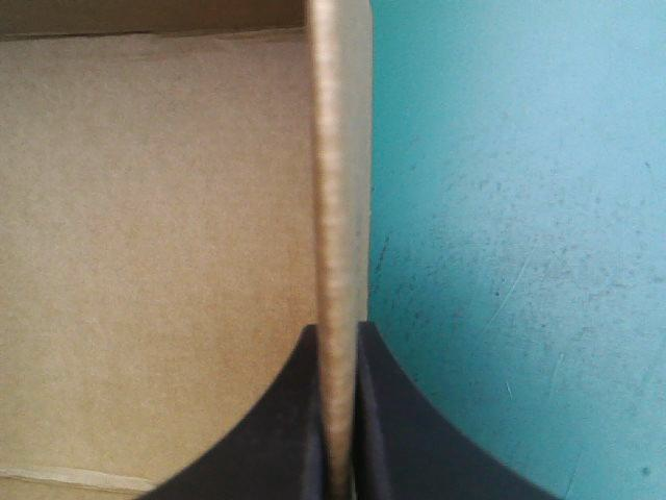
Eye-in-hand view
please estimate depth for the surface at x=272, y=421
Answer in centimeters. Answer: Approximately 7.9 centimeters.
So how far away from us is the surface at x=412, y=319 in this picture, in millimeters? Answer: Approximately 339 millimeters.
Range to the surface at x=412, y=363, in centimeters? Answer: Approximately 33.1 centimeters.
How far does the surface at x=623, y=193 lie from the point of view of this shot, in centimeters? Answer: Approximately 31.5 centimeters.
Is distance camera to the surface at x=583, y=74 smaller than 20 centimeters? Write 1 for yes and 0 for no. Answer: 0
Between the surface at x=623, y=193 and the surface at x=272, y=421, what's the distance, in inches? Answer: Approximately 12.0 inches.
